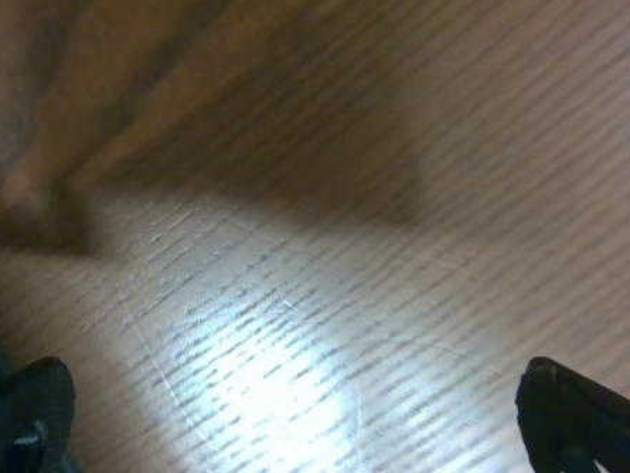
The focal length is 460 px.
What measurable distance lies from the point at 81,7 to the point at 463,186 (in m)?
0.108

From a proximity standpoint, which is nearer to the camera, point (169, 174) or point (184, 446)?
point (169, 174)

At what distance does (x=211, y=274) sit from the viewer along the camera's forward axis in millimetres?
128

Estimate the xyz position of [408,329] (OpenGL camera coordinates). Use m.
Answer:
(0.027, -0.027, -0.137)

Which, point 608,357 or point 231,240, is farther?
point 608,357

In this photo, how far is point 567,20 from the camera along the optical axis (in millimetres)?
119

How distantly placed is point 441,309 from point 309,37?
0.084 meters

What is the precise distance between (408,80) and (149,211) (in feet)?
0.252

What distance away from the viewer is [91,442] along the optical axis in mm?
137

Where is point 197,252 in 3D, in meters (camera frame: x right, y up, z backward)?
(-0.033, -0.004, -0.126)

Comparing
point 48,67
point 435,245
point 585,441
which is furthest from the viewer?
point 435,245

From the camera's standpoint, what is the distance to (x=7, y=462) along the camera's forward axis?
7.9cm

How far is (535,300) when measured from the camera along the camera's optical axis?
139mm

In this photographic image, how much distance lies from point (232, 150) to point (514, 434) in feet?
0.409

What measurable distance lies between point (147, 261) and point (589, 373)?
138 millimetres

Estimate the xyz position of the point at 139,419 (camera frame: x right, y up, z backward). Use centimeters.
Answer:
(-5.3, -5.5, -13.7)

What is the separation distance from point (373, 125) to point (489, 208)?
4.1 cm

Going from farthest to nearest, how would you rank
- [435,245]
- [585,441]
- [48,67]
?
[435,245], [48,67], [585,441]

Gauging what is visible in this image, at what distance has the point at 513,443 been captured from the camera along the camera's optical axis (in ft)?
0.496

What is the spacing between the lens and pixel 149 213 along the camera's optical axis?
122mm

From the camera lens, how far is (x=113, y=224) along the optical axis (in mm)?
122

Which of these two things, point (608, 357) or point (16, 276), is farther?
point (608, 357)

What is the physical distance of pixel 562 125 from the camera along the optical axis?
4.97 inches
